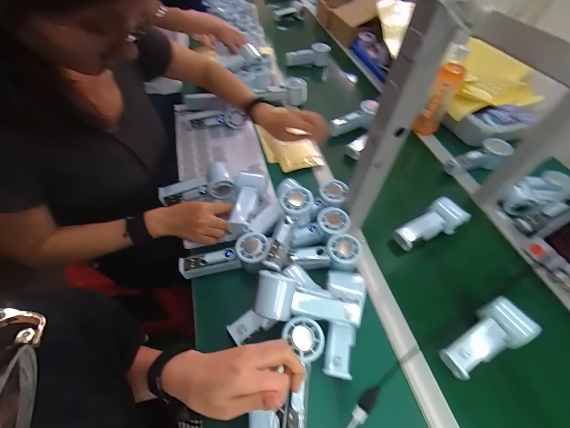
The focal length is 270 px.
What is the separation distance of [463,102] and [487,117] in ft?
0.261

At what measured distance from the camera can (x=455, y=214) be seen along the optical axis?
21.62 inches

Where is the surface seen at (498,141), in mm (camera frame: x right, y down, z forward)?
(545, -184, 683)

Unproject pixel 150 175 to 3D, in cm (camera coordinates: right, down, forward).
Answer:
(-27.7, -7.9, 55.1)

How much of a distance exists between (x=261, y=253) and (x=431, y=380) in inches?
12.15

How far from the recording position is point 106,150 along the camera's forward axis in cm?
47.1

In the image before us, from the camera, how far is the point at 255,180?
0.553 meters

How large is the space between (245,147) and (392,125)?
1.621 ft

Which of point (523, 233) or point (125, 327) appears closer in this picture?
point (125, 327)

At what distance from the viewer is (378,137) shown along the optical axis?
1.236ft

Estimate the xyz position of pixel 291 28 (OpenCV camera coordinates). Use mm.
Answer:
(34, -990, 1434)

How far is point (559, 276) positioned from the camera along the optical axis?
1.649ft

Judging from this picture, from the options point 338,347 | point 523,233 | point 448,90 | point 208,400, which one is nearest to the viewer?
point 208,400

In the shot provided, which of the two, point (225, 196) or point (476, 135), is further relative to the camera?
point (476, 135)

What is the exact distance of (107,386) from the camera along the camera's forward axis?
269mm

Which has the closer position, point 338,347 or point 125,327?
point 125,327

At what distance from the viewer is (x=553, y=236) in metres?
0.496

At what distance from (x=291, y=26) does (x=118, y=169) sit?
133.1 centimetres

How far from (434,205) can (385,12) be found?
34.71 inches

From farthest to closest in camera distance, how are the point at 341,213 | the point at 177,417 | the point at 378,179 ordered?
the point at 341,213, the point at 378,179, the point at 177,417

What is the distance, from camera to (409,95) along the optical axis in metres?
0.316

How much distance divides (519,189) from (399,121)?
422 mm

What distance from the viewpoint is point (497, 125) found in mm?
682
